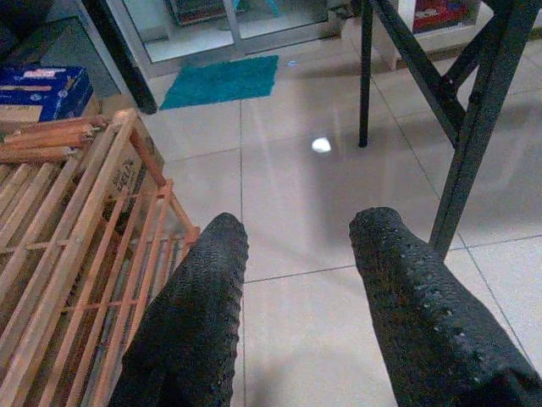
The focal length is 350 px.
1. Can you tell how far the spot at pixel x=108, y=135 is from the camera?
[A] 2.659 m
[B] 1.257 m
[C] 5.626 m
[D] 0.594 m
D
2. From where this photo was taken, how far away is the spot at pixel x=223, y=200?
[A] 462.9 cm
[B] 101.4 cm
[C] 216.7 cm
B
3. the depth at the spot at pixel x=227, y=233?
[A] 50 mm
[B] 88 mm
B
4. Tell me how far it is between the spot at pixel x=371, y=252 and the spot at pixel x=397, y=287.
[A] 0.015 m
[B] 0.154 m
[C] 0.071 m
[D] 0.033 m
A
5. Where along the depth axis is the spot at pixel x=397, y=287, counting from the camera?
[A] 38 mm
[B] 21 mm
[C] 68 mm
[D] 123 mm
C
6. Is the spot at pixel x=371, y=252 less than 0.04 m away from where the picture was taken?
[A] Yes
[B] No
B
